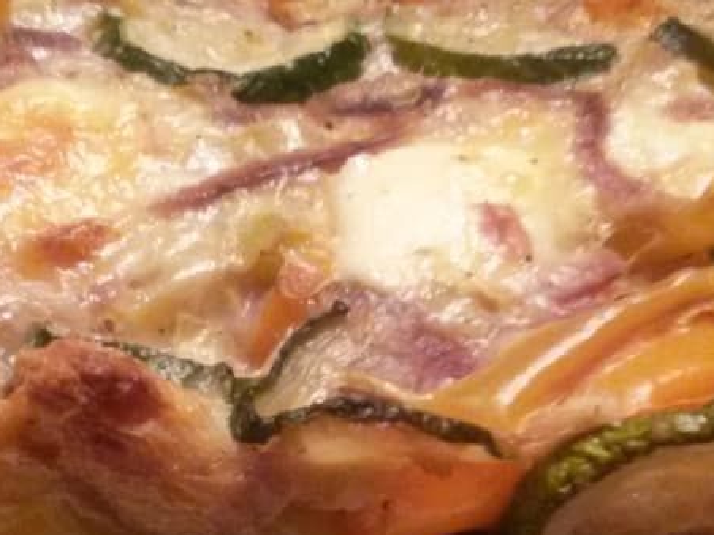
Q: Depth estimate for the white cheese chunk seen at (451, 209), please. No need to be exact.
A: The white cheese chunk seen at (451, 209) appears at a camera distance of 0.34 m.
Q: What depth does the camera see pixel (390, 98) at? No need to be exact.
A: Pixel (390, 98) appears at a camera distance of 0.37 m.
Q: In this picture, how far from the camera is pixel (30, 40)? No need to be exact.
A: In camera coordinates, pixel (30, 40) has a depth of 0.38 m.
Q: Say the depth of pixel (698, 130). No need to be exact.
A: Pixel (698, 130) has a depth from the camera of 0.36 m.
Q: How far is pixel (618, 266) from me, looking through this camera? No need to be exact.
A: Pixel (618, 266) is at a depth of 0.34 m.
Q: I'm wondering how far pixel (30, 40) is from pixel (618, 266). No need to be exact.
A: The distance from pixel (618, 266) to pixel (30, 40) is 0.10 m.
